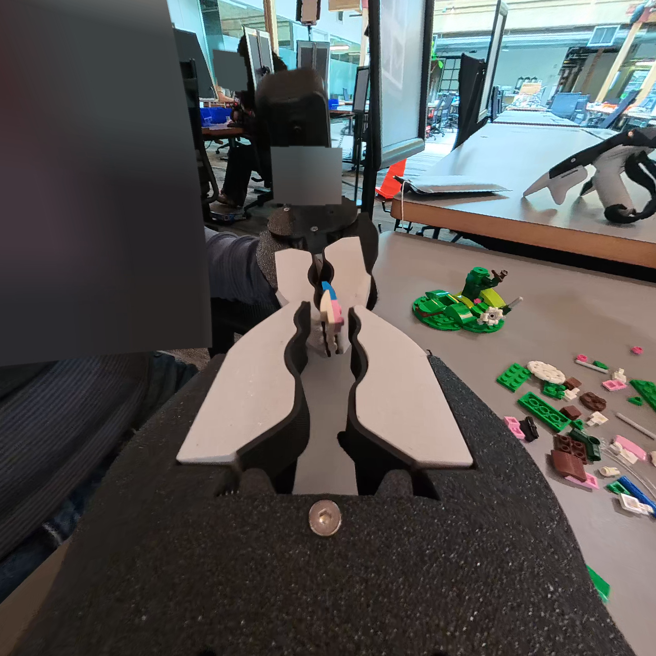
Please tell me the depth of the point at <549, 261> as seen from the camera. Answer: around 42 centimetres
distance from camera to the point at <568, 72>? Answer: around 451 centimetres
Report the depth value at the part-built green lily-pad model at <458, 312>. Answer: around 29 centimetres
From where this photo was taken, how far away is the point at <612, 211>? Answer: around 41 centimetres
